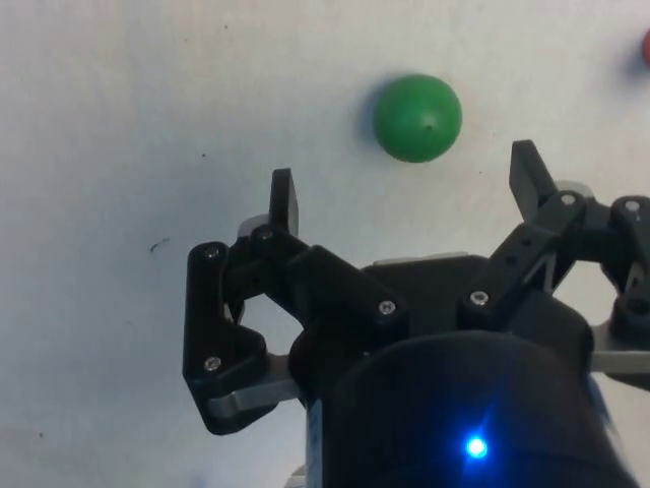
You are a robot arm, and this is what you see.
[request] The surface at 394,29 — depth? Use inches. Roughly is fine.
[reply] 12 in
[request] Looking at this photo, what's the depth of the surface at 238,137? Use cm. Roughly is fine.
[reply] 34 cm
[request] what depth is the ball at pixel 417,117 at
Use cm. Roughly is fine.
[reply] 30 cm
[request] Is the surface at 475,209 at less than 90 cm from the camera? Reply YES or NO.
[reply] YES
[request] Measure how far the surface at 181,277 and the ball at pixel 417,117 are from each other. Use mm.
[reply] 186 mm
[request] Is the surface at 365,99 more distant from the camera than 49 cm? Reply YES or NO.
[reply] NO
